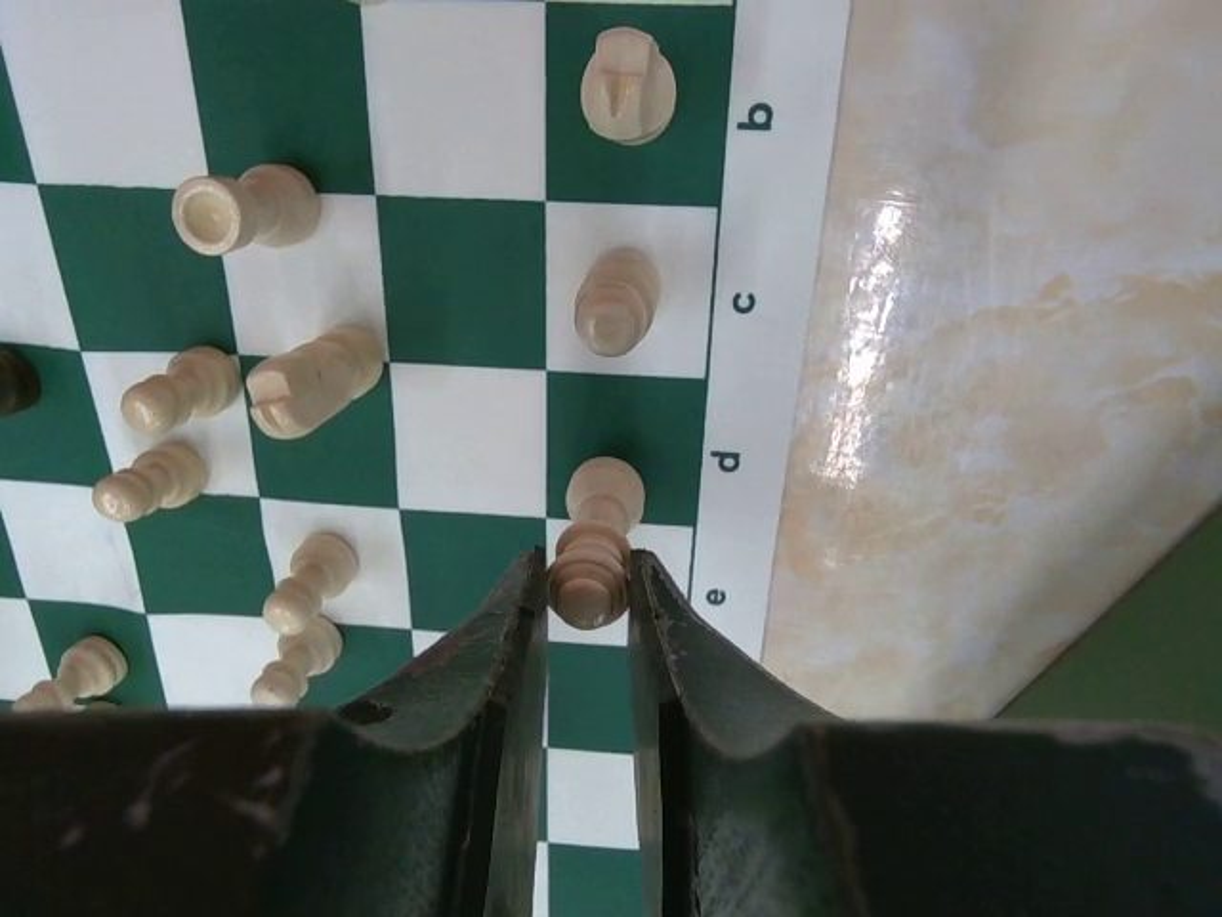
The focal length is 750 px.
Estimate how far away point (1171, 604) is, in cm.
17.2
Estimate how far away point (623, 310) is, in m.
0.126
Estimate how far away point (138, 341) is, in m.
0.176
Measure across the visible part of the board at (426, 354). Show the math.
True span ≈ 18.5 cm
Opposite edges: (23, 354), (800, 354)
Span in the image = 800 - 23 = 777 px
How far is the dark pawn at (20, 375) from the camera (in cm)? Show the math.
True span ≈ 1.3 cm
Opposite edges: (20, 356), (20, 409)
Span in the image = 409 - 356 = 53 px
Depth = focal length · true span / span in the image = 750 · 1.3 / 53 = 18.4 cm
